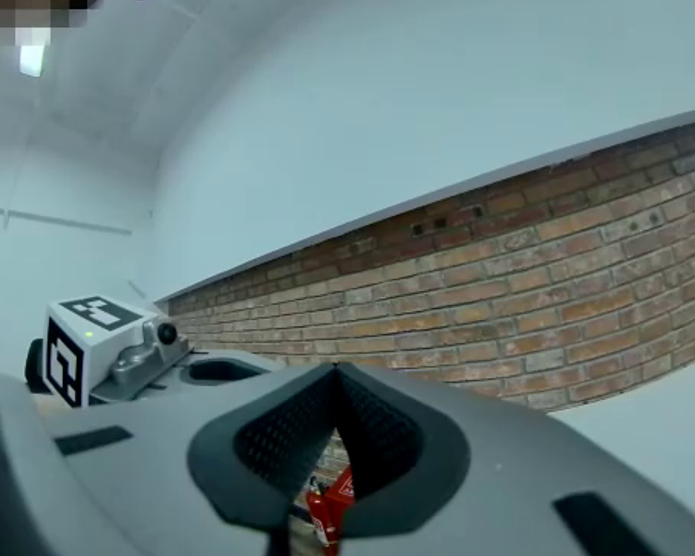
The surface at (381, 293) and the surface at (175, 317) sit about 1.974 meters from each other.
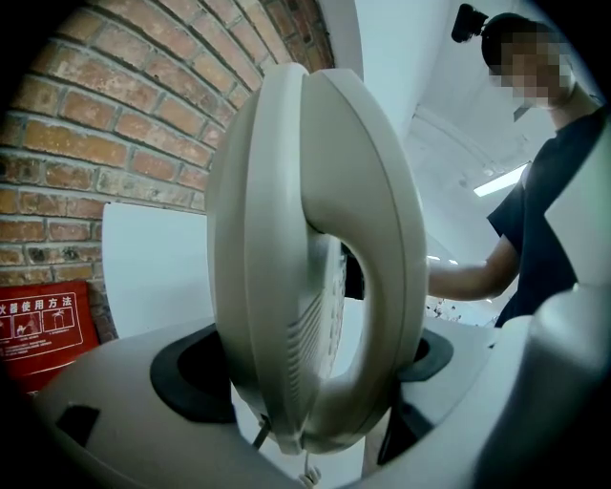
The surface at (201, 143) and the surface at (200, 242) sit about 0.242 meters from each other.
